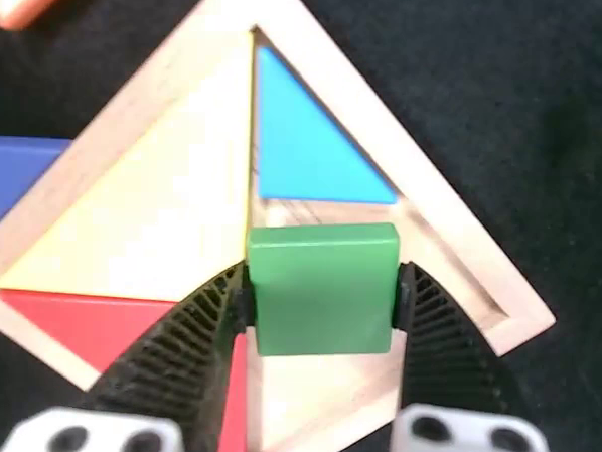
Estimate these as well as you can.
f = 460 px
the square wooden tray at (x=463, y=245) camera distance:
5in
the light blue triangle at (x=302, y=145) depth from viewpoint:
4in
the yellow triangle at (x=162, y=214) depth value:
5in
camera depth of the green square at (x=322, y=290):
5in
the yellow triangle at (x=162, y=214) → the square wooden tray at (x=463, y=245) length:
3in
